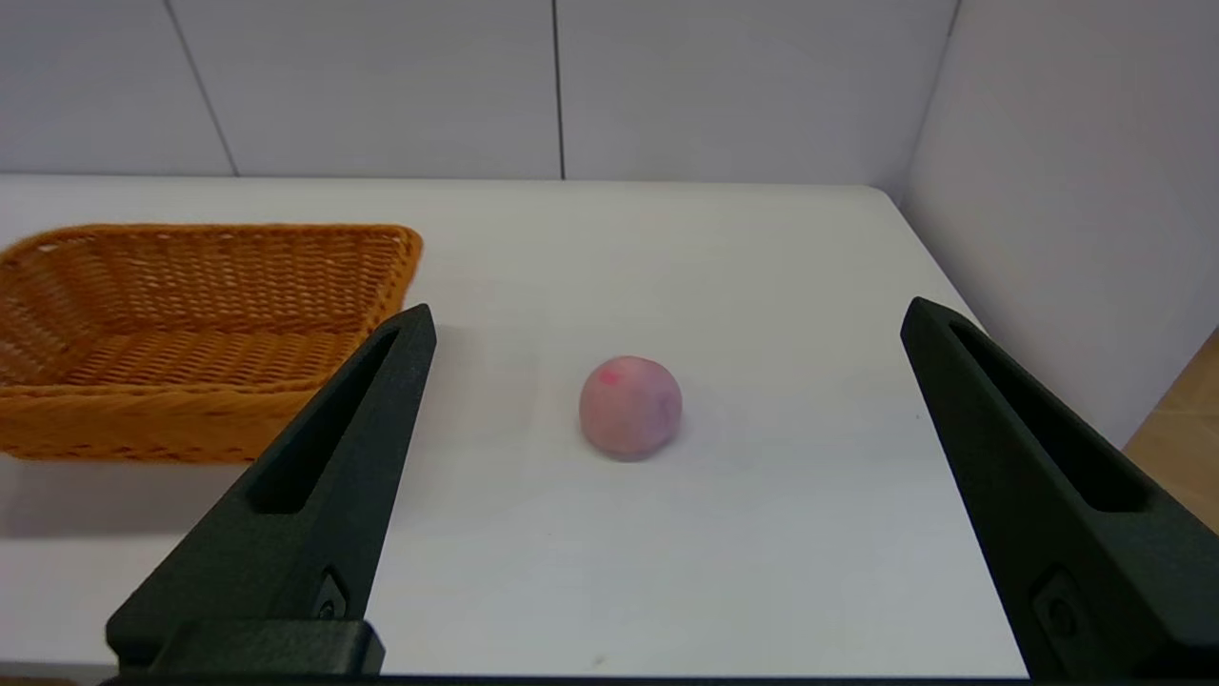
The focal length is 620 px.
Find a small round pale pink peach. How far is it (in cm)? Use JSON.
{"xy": [629, 407], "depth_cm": 32.9}
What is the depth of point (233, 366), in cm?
42.1
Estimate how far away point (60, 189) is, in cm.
68.0
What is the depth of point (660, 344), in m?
0.438
